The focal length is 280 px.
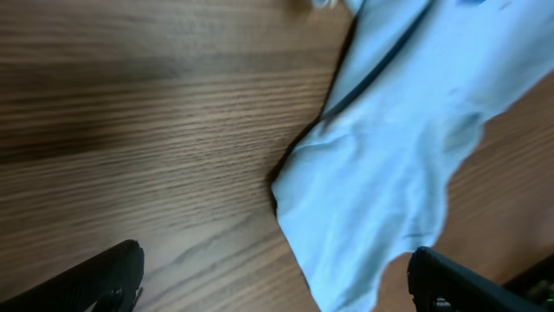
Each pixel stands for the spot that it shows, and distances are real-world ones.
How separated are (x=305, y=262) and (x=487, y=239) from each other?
0.244 m

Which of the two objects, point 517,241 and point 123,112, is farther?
point 517,241

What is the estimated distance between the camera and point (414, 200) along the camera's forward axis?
0.237m

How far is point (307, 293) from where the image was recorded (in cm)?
21.2

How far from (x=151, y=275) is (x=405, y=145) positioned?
19.7 cm

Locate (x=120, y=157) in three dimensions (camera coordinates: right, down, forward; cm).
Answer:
(-7.6, 0.0, 13.6)

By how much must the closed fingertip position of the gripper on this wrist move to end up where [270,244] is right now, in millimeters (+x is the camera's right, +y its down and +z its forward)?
(-4, 25, 91)

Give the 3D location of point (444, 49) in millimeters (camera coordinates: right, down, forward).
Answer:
(122, -78, 204)

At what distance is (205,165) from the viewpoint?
0.155m

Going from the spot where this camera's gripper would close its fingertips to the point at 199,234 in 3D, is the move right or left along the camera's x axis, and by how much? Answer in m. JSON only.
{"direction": "left", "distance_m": 0.045}

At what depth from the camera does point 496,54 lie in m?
0.238

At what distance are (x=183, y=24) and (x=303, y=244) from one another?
15.4cm

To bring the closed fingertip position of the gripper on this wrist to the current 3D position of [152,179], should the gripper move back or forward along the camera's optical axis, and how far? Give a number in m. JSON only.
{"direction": "forward", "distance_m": 0.049}

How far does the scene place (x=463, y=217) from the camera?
0.281 m

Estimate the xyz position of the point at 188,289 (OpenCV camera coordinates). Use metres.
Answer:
(-0.054, 0.080, 0.168)

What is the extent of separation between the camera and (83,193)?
0.435ft

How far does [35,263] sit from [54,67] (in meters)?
0.091

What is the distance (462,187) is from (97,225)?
297mm

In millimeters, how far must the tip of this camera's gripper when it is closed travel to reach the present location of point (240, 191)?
77

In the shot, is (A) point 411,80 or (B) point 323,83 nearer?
(B) point 323,83

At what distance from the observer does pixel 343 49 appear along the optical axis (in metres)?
0.176

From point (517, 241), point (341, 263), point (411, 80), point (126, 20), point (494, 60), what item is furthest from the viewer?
point (517, 241)

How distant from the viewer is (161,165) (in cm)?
14.5

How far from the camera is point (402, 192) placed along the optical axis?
9.05 inches

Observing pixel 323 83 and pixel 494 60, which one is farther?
pixel 494 60

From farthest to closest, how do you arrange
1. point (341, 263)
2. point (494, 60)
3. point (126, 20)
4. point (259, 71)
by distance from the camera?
point (494, 60), point (341, 263), point (259, 71), point (126, 20)

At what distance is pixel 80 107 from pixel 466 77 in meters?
0.266
